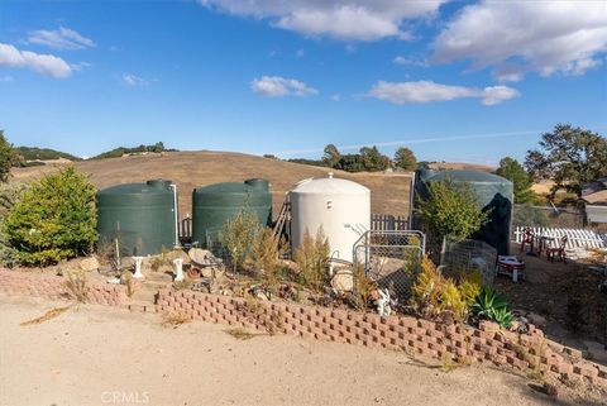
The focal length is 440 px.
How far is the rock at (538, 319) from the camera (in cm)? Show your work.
Edge pixels: (526, 314), (546, 324)
Real size ≈ 40.0 cm
Size in the image = sqrt((546 - 526)^2 + (324 - 314)^2) = 22 px
Depth = focal length * real size / size in the image = 440 * 40.0 / 22 = 800.0 cm
